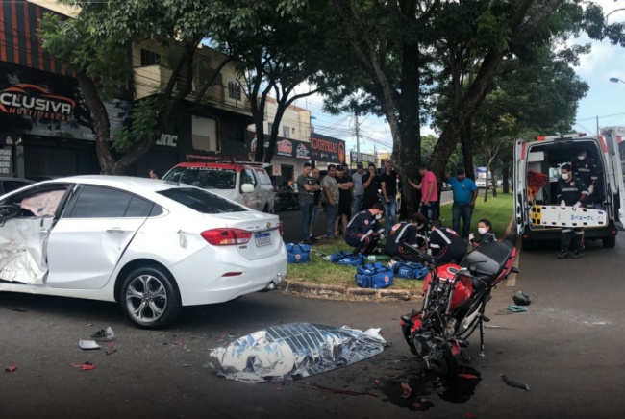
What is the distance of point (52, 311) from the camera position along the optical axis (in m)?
5.98

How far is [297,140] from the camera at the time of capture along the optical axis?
41.5 m

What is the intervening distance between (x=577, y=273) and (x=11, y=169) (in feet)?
52.7

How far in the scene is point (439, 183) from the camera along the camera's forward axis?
11227 mm

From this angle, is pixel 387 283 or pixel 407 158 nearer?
pixel 387 283

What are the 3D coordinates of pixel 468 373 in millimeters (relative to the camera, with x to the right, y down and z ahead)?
(1309, 1374, 4348)

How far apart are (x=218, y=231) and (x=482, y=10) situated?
7357 millimetres

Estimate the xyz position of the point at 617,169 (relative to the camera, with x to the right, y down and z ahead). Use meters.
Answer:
(5.90, -0.77, 10.02)

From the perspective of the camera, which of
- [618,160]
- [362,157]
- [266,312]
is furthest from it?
[362,157]

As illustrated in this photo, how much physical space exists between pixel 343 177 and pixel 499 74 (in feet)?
34.3

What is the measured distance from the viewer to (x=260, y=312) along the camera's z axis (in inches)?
246

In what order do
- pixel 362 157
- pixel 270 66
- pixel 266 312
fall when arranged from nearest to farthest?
pixel 266 312, pixel 270 66, pixel 362 157

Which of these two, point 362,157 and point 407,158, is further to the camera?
point 362,157

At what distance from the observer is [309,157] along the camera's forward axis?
43.1m

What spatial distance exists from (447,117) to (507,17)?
12.0 metres

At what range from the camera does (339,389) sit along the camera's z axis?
3.96 m

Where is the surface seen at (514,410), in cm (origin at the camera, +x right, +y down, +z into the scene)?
(140, 139, 359)

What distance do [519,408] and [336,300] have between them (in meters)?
3.64

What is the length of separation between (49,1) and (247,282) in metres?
16.7

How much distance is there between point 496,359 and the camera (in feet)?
15.4

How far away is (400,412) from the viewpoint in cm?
358

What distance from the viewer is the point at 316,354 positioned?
14.3 ft

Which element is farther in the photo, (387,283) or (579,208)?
(579,208)
